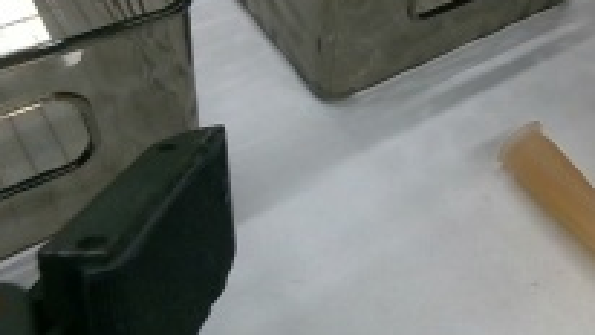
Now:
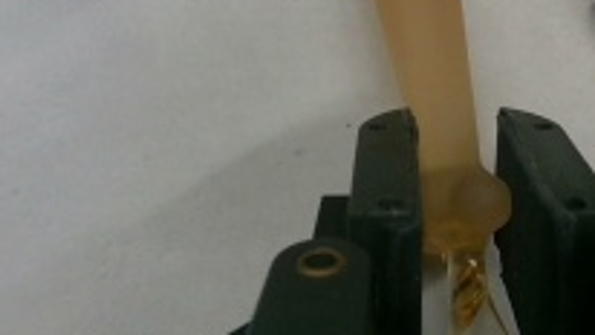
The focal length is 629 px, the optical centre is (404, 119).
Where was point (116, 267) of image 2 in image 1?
[449, 332]
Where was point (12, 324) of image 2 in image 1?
out of view
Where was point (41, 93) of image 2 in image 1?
[403, 241]
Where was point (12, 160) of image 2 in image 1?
[392, 273]
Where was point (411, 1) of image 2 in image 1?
out of view
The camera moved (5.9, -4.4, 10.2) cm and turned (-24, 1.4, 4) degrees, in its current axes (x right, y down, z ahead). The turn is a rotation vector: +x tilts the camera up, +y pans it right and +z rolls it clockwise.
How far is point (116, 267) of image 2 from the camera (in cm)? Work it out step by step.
In image 1: (449, 332)
Lens distortion: small
With the camera's turn undone = (449, 332) rotated by (24, -1.4, -4) degrees = (437, 58)
Shift in x = 437 − 116 = 321 px
Pixels from centre = 437 − 404 = 33 px
Depth = (focal length × move right − pixels from centre × move ahead) / shift = (629 × 5.9 − 33 × 10.2) / 321 = (3711.1 − 336.6) / 321 = 3374.5 / 321 = 10.5 cm
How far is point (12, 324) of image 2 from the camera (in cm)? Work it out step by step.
In image 1: out of view, so can't triangulate
Depth ≈ 10.0 cm
